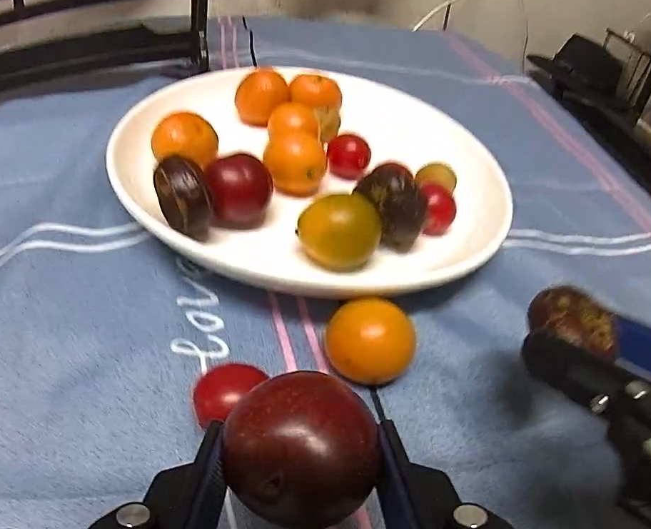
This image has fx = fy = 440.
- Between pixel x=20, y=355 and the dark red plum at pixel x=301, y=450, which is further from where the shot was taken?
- pixel x=20, y=355
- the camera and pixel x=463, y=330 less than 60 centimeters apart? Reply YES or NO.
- YES
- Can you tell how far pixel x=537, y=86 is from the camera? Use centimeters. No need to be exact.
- 54 centimeters
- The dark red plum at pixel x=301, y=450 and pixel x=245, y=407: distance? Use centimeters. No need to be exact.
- 2 centimeters
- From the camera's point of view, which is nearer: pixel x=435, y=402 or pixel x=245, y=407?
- pixel x=245, y=407
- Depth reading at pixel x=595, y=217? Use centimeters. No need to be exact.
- 34 centimeters
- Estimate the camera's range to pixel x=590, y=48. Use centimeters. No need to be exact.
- 95 centimeters
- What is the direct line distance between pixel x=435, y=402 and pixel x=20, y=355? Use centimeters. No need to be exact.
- 20 centimeters
